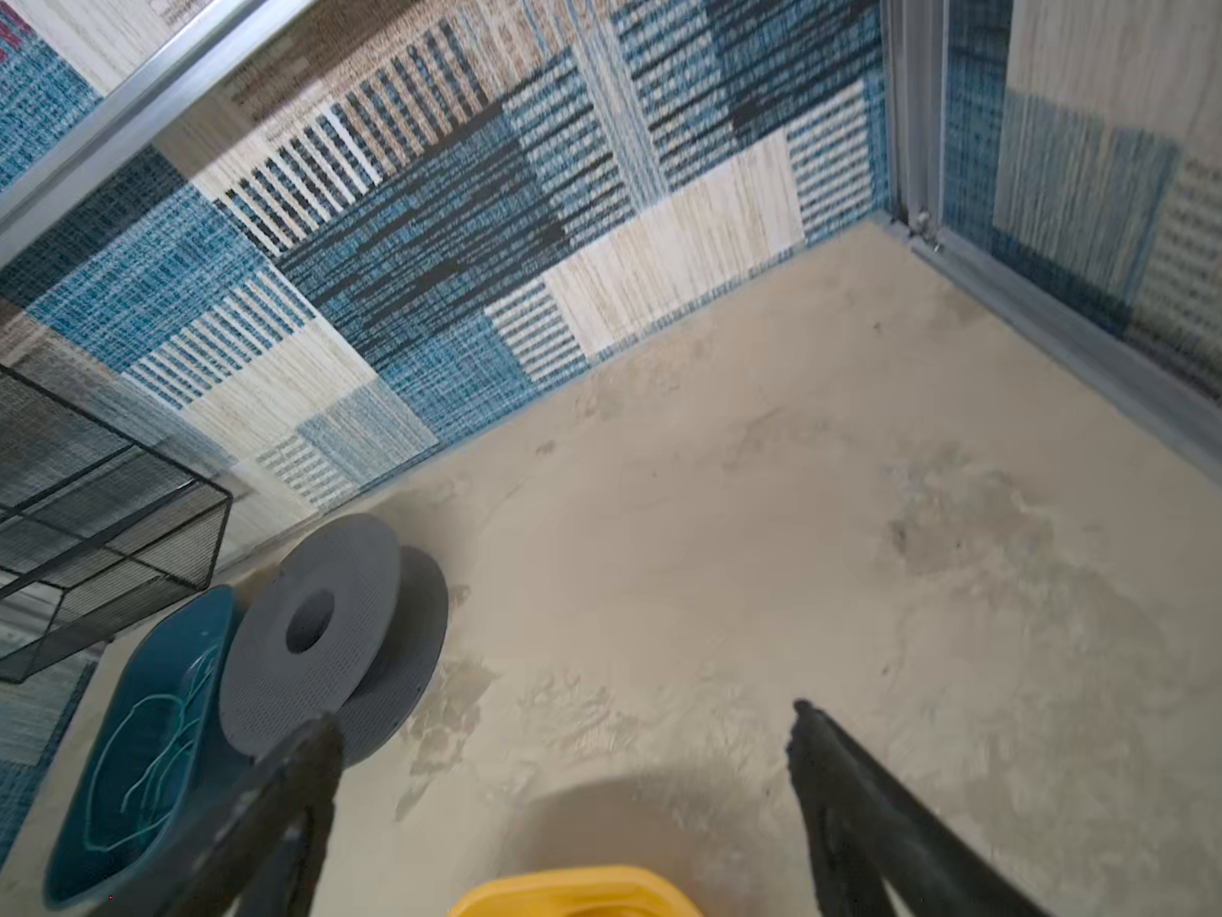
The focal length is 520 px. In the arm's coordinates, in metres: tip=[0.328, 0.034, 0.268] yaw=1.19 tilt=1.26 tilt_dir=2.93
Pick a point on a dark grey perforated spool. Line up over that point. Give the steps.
Dark grey perforated spool: at (321, 597)
Going straight down, the gripper lands at: (802, 884)
Gap right in the picture ≈ -0.350 m
Gap up in the picture ≈ 0.209 m
Picture right, in the arm's axes = (cos(yaw), sin(yaw)) = (cos(1.19), sin(1.19)) = (0.372, 0.928)
Picture up, in the arm's axes = (-sin(yaw), cos(yaw)) = (-0.928, 0.372)
Move = gap right * picture right + gap up * picture up = -0.350 * (0.372, 0.928) + 0.209 * (-0.928, 0.372) = (-0.324, -0.247) m
New position = tip + move = (0.328, 0.034) + (-0.324, -0.247) = (0.004, -0.213) m
Length of the move = sqrt((-0.324)^2 + (-0.247)^2) = 0.407 m
Lined up before the move (within 0.02 m)? 0.407 >= 0.02, so no
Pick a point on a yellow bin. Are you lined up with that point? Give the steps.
Yellow bin: at (606, 889)
Going straight down, the gripper lands at: (802, 884)
Gap right in the picture ≈ -0.083 m
Gap up in the picture ≈ -0.002 m
Picture right, in the arm's axes = (cos(yaw), sin(yaw)) = (cos(1.19), sin(1.19)) = (0.372, 0.928)
Picture up, in the arm's axes = (-sin(yaw), cos(yaw)) = (-0.928, 0.372)
Move = gap right * picture right + gap up * picture up = -0.083 * (0.372, 0.928) + (-0.002) * (-0.928, 0.372) = (-0.029, -0.078) m
New position = tip + move = (0.328, 0.034) + (-0.029, -0.078) = (0.299, -0.044) m
Length of the move = sqrt((-0.029)^2 + (-0.078)^2) = 0.083 m
Lined up (within 0.02 m)? 0.083 >= 0.02, so no
